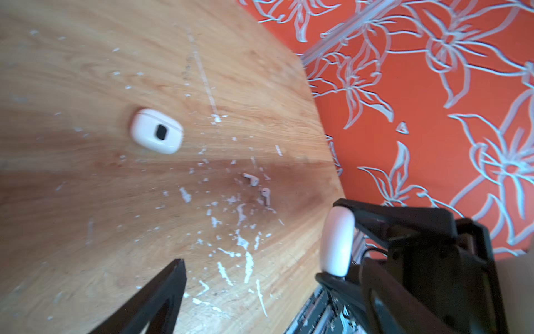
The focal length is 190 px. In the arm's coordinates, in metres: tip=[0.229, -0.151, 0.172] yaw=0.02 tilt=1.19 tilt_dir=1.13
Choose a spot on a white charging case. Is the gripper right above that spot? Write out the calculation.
White charging case: at (156, 131)
Going straight down, the gripper lands at: (145, 273)
Gap right in the image ≈ -0.036 m (measured parallel to the ground, though from here the point appears right of the landing spot)
Gap up in the image ≈ 0.134 m
Image right, in the arm's axes = (cos(yaw), sin(yaw)) = (cos(0.02), sin(0.02)) = (1.000, 0.020)
Image up, in the arm's axes = (-sin(yaw), cos(yaw)) = (-0.020, 1.000)
Move = gap right × image right + gap up × image up = -0.036 × (1.000, 0.020) + 0.134 × (-0.020, 1.000) = (-0.039, 0.133) m
New position = tip + move = (0.229, -0.151) + (-0.039, 0.133) = (0.190, -0.018) m
Length of the move = √((-0.039)² + 0.133²) = 0.139 m
Lined up (within 0.02 m)? 0.139 ≥ 0.02, so no
